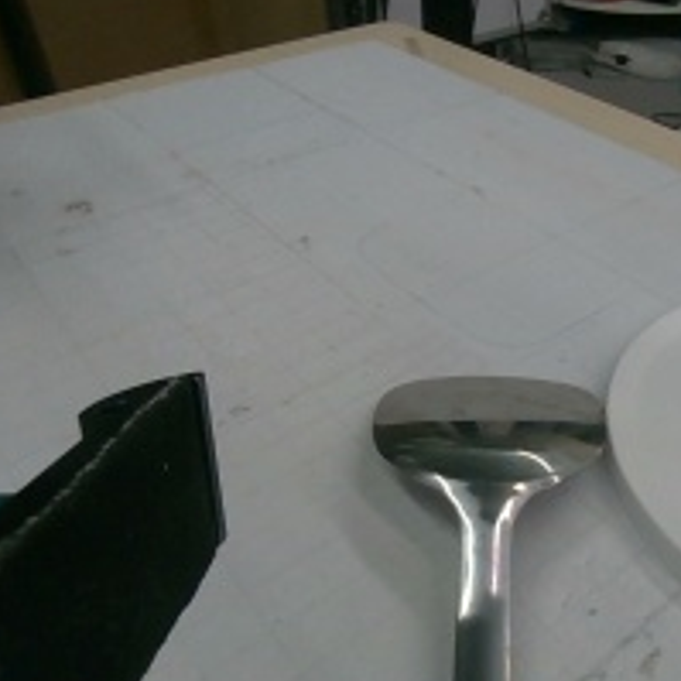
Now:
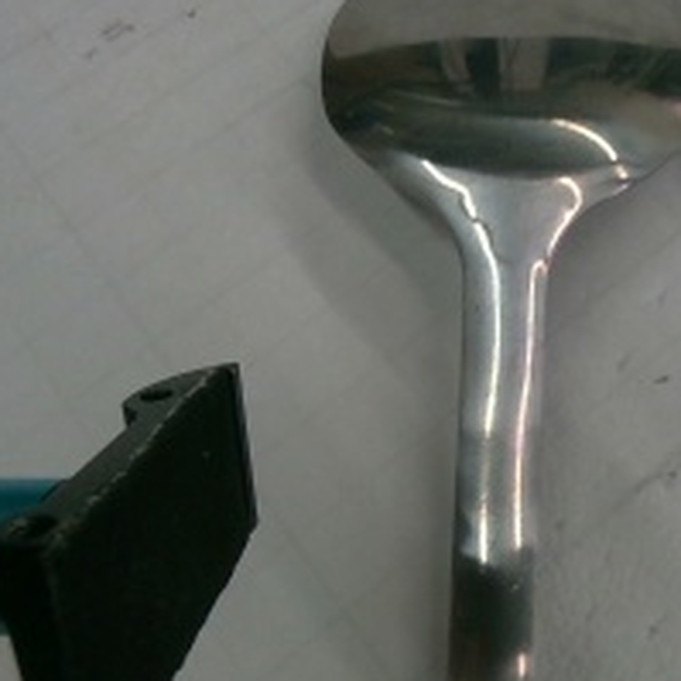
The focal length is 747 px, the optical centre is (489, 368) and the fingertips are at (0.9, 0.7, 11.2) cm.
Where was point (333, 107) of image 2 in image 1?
[378, 445]
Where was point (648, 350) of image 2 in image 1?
[581, 594]
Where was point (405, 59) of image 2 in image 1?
[421, 425]
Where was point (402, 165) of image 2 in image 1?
[420, 475]
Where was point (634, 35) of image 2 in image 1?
[563, 412]
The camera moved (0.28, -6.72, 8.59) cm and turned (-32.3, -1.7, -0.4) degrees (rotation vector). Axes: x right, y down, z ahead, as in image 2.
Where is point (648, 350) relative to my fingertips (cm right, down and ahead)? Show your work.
In image 1: (581, 594)
Lens distortion: small
Without the rotation = (581, 594) rotated by (32.3, 1.7, 0.4) degrees = (603, 162)
Disparity in y = 162 − 350 = -188 px
Pixels from centre = 162 − 368 = -206 px
Depth = (focal length × move down − pixels from centre × move ahead) ÷ disparity = (747 × (-6.72) − (-206) × 8.59) ÷ (-188) = (-5019.84 − (-1769.54)) ÷ (-188) = -3250.3 ÷ (-188) = 17.3 cm
Right of the camera = (x − centre x) × depth ÷ focal length = (648 − 489) × 17.3 ÷ 747 = 3.7 cm
Down from the camera = (y − centre y) × depth ÷ focal length = (350 − 368) × 17.3 ÷ 747 = -0.4 cm
Offset = (right, down, depth) − fingertips = (3.7, -0.4, 17.3) − (0.9, 0.7, 11.2) = (2.8, -1.1, 6.1) cm
Between the fingers? no
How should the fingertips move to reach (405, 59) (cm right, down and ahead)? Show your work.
In image 1: (421, 425)
Lens distortion: small
Without the rotation = (421, 425) rotated by (32.3, 1.7, 0.4) degrees = (438, -28)
Disparity in y = -28 − 59 = -87 px
Pixels from centre = -28 − 368 = -396 px
Depth = (focal length × move down − pixels from centre × move ahead) ÷ disparity = (747 × (-6.72) − (-396) × 8.59) ÷ (-87) = (-5019.84 − (-3401.64)) ÷ (-87) = -1618.2 ÷ (-87) = 18.6 cm
Right of the camera = (x − centre x) × depth ÷ focal length = (405 − 489) × 18.6 ÷ 747 = -2.1 cm
Down from the camera = (y − centre y) × depth ÷ focal length = (59 − 368) × 18.6 ÷ 747 = -7.7 cm
Offset = (right, down, depth) − fingertips = (-2.1, -7.7, 18.6) − (0.9, 0.7, 11.2) = (-3.0, -8.4, 7.4) cm
Between the fingers? no
